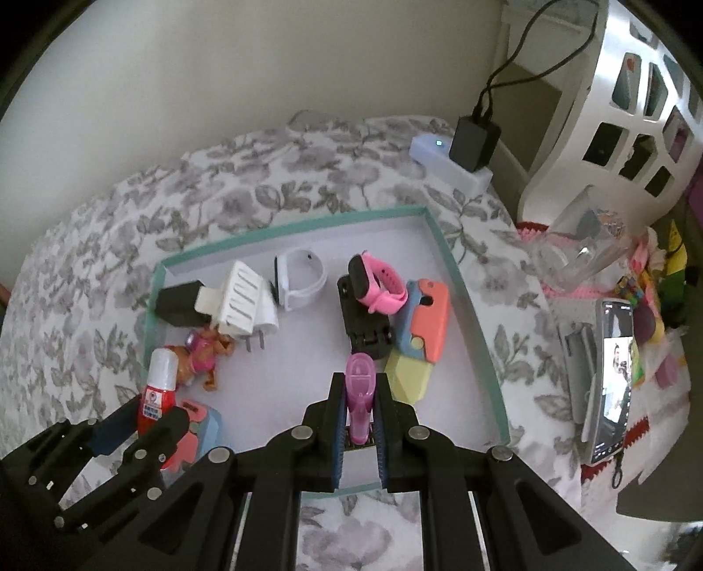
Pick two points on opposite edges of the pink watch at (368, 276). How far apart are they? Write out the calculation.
True span ≈ 5.6 cm
Opposite edges: (351, 258), (399, 309)
Span in the image = sqrt((399 - 351)^2 + (309 - 258)^2) = 70 px
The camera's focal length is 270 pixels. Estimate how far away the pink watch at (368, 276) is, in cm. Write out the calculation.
Depth = focal length * true span / span in the image = 270 * 5.6 / 70 = 21.6 cm
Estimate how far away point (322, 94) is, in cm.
36.4
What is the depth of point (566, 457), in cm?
17.3
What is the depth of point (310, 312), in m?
0.24
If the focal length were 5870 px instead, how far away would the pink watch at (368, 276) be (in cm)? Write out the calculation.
Depth = focal length * true span / span in the image = 5870 * 5.6 / 70 = 469.6 cm
